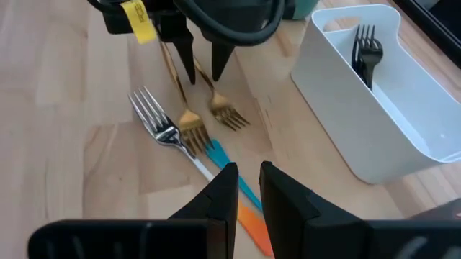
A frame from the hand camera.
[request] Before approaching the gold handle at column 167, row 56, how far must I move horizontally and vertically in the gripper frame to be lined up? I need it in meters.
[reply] Left 0.089 m, then up 0.041 m.
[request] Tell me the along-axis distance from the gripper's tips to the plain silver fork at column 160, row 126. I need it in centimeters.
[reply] 13.2 cm.
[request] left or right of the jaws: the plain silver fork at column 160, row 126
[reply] Left.
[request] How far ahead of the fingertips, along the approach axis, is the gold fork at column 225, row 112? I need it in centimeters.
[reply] 16.1 cm.
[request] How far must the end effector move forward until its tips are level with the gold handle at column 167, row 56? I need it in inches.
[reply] 8.4 in.
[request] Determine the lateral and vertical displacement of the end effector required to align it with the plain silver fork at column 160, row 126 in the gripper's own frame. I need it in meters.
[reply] Left 0.082 m, then down 0.025 m.
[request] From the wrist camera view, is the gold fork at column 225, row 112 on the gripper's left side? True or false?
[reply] True.
